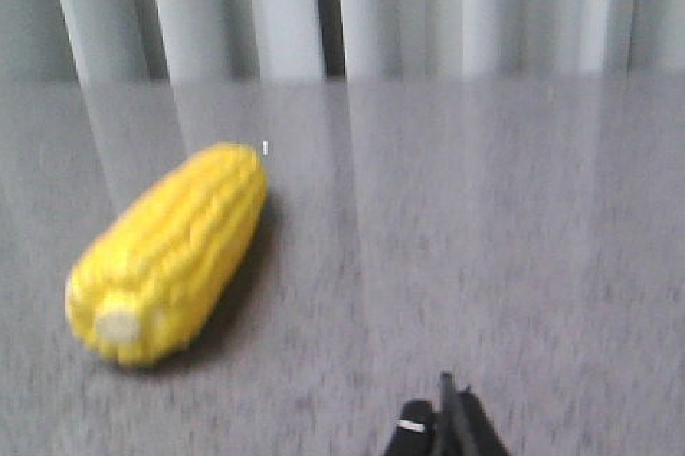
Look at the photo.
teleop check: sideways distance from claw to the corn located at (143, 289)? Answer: Left by 0.108 metres.
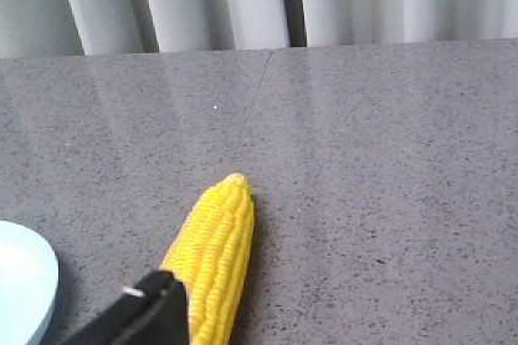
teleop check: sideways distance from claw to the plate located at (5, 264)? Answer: Left by 0.232 metres.
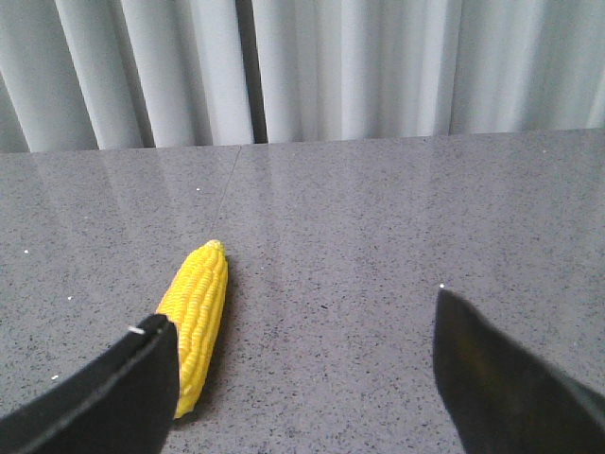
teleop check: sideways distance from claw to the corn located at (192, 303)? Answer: Left by 0.084 metres.
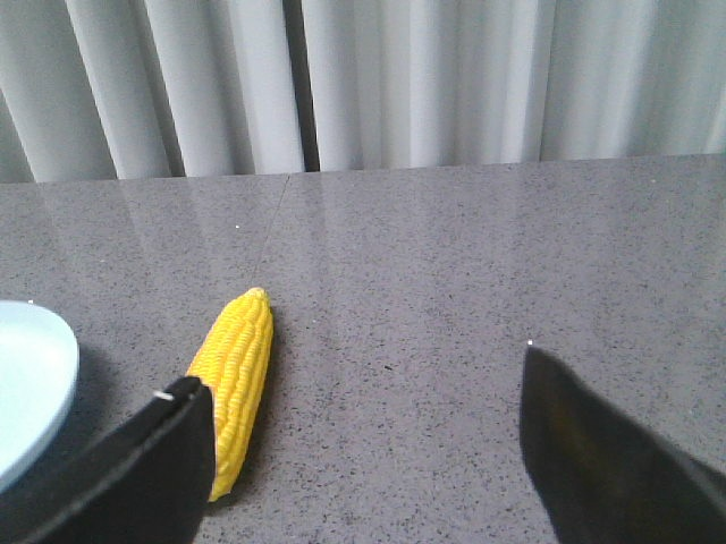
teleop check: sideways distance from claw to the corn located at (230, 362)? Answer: Left by 0.084 metres.
